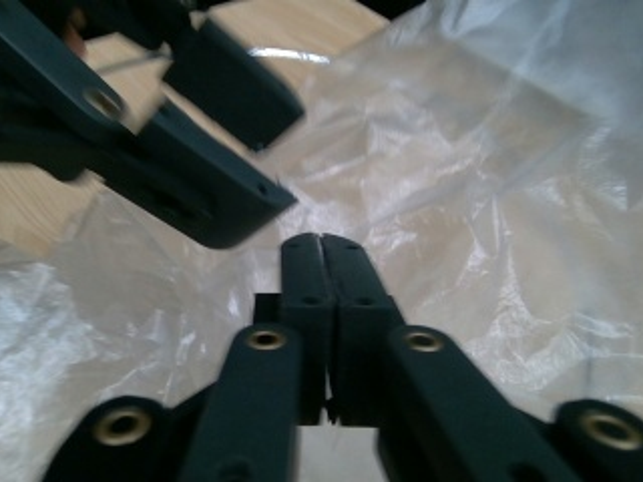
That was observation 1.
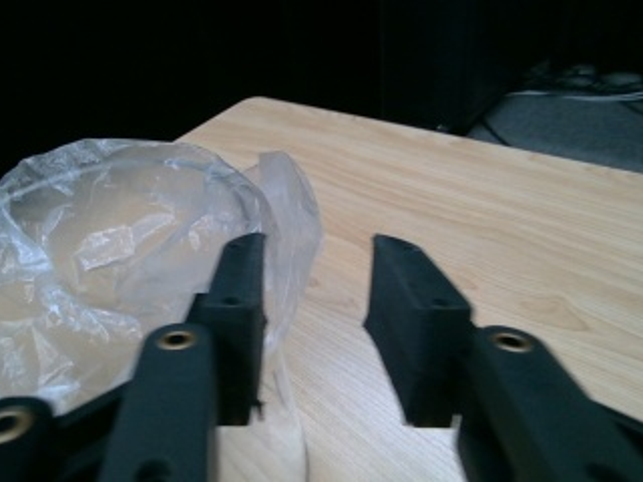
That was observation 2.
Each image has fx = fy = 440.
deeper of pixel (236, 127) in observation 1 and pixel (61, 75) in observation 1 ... pixel (236, 127) in observation 1
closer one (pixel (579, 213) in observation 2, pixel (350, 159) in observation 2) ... pixel (579, 213) in observation 2
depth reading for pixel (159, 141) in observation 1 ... 87 millimetres
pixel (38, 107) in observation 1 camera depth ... 69 millimetres
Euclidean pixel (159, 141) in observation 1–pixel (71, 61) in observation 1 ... 21 millimetres
